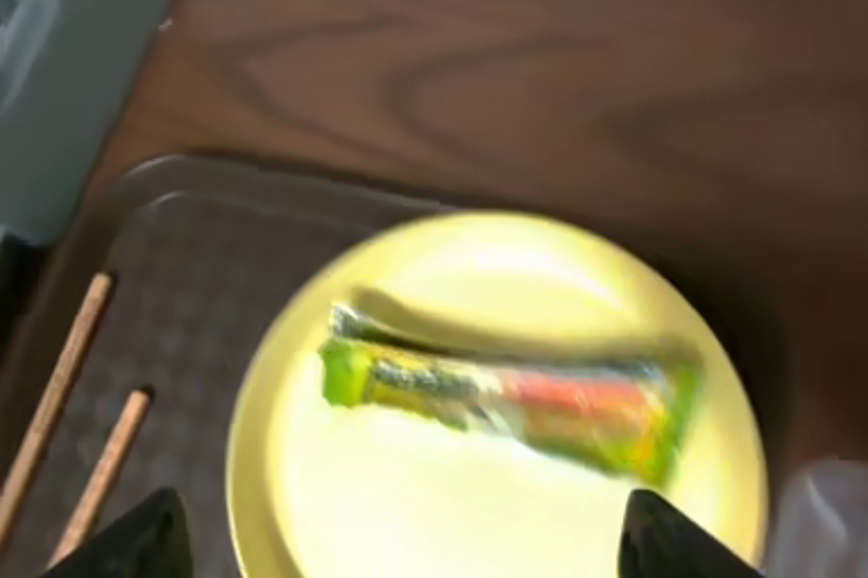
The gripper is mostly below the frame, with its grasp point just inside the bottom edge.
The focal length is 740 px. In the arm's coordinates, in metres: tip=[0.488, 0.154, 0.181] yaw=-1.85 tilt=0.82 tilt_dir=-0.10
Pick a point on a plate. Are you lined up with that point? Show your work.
Plate: pixel (427, 538)
Going straight down, the gripper lands at: (492, 566)
Error right in the picture: about -0.024 m
Error up in the picture: about 0.010 m
Picture right, in the arm's axes = (cos(yaw), sin(yaw)) = (cos(-1.85), sin(-1.85)) = (-0.276, -0.961)
Picture up, in the arm's axes = (-sin(yaw), cos(yaw)) = (0.961, -0.276)
Move = error right * picture right + error up * picture up = -0.024 * (-0.276, -0.961) + 0.010 * (0.961, -0.276) = (0.016, 0.020) m
New position = tip + move = (0.488, 0.154) + (0.016, 0.020) = (0.504, 0.174) m
Length of the move = sqrt(0.016^2 + 0.020^2) = 0.026 m
Lined up (within 0.02 m)? 0.026 >= 0.02, so no
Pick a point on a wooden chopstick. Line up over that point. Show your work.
Wooden chopstick: pixel (57, 388)
Going straight down, the gripper lands at: (492, 566)
Error right in the picture: about -0.183 m
Error up in the picture: about 0.071 m
Picture right, in the arm's axes = (cos(yaw), sin(yaw)) = (cos(-1.85), sin(-1.85)) = (-0.276, -0.961)
Picture up, in the arm's axes = (-sin(yaw), cos(yaw)) = (0.961, -0.276)
Move = error right * picture right + error up * picture up = -0.183 * (-0.276, -0.961) + 0.071 * (0.961, -0.276) = (0.119, 0.156) m
New position = tip + move = (0.488, 0.154) + (0.119, 0.156) = (0.607, 0.310) m
Length of the move = sqrt(0.119^2 + 0.156^2) = 0.196 m
Lined up already (within 0.02 m)? 0.196 >= 0.02, so no
